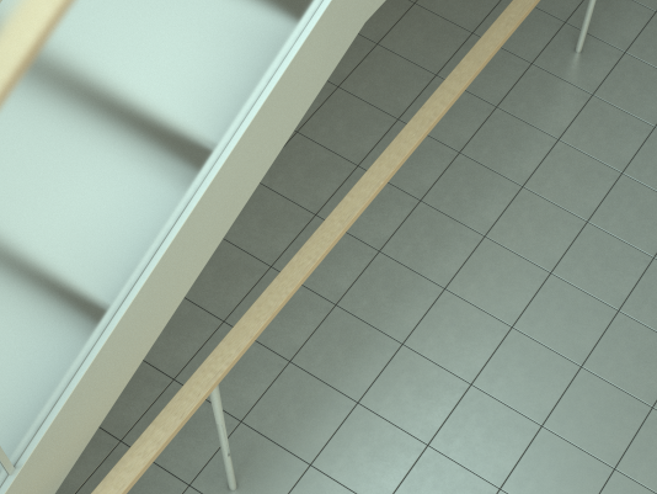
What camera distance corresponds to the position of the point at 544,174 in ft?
15.4

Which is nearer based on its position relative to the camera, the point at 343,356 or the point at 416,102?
the point at 343,356

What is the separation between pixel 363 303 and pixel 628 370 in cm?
110

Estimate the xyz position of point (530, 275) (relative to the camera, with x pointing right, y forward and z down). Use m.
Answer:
(0.84, 4.40, 0.12)

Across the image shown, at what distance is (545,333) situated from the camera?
4228mm

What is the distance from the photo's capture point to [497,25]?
399 centimetres

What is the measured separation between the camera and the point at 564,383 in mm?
4088

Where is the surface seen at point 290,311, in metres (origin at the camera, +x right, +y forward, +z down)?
(-0.15, 4.28, 0.26)

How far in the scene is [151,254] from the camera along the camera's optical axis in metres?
2.76

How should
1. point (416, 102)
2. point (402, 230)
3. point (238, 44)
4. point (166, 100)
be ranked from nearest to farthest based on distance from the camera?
point (166, 100) → point (238, 44) → point (402, 230) → point (416, 102)

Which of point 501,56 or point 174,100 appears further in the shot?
point 501,56

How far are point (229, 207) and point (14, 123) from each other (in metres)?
0.95

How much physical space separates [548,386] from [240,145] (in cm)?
181

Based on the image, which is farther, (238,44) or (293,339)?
(293,339)

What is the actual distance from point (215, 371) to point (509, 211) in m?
1.91

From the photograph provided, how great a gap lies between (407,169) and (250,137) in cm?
190

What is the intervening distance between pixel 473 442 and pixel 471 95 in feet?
5.75

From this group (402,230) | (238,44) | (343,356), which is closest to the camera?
(238,44)

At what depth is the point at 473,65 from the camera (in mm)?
3871

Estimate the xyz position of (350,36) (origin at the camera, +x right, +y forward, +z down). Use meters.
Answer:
(0.07, 3.14, -0.57)

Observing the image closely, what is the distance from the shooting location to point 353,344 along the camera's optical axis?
4188 millimetres

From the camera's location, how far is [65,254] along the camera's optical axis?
242cm

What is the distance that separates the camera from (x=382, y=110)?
4.92 m
